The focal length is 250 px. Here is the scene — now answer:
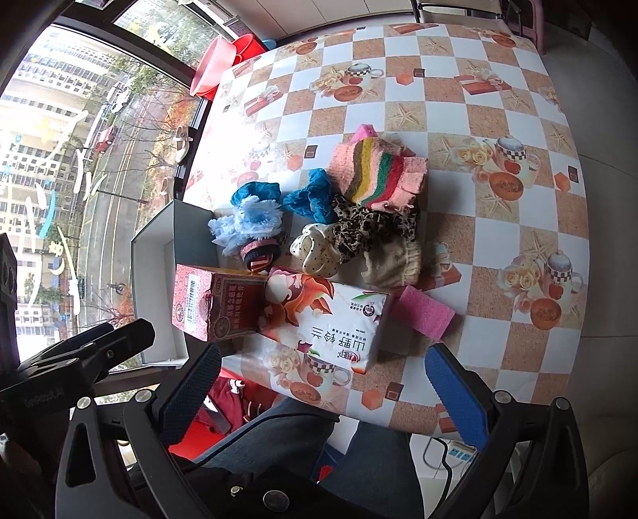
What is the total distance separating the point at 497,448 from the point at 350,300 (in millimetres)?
222

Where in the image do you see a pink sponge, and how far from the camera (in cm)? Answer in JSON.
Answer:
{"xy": [424, 313], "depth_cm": 26.9}

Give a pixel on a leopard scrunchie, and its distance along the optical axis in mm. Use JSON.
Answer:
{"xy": [370, 225], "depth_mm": 260}

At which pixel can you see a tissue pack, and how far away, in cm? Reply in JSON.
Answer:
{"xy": [323, 319], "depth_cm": 27.2}

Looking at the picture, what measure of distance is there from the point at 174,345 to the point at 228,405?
0.375m

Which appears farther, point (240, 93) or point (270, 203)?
point (240, 93)

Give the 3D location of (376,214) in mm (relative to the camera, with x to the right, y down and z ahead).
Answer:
(60, -64, 260)

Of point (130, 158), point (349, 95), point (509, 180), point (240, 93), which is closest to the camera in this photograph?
point (509, 180)

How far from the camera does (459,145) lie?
0.271m

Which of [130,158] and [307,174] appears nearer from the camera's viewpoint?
[307,174]

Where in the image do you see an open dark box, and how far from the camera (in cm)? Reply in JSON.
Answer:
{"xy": [159, 248], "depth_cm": 50.9}

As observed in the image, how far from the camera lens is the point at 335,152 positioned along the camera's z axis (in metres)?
0.319

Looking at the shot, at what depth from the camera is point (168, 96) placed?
38.54 inches

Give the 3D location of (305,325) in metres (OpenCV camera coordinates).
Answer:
(-0.018, 0.060, 0.280)

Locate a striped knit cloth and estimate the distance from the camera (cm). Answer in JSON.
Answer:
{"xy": [379, 175], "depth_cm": 27.3}

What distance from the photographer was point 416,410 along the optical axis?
27.3 cm

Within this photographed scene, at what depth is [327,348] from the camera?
268 millimetres

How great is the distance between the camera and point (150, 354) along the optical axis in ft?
1.349

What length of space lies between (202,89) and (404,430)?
149.7 centimetres

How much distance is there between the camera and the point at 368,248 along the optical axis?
0.269 m

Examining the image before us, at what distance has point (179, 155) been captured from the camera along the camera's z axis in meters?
1.077

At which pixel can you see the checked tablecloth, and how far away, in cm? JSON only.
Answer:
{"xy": [478, 279], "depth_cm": 26.0}

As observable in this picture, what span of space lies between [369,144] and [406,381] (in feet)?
1.005
